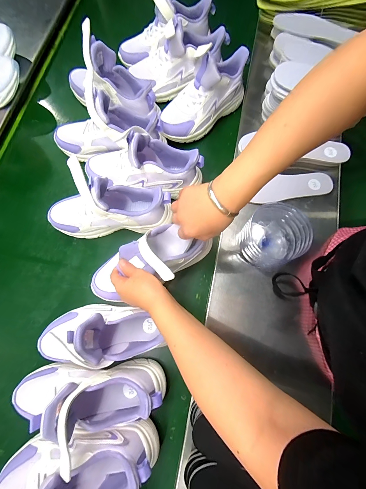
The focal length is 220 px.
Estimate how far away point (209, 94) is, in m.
0.466
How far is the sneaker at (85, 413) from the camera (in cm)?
35.6
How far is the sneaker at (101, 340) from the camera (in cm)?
37.7
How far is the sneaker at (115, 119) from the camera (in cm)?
46.6
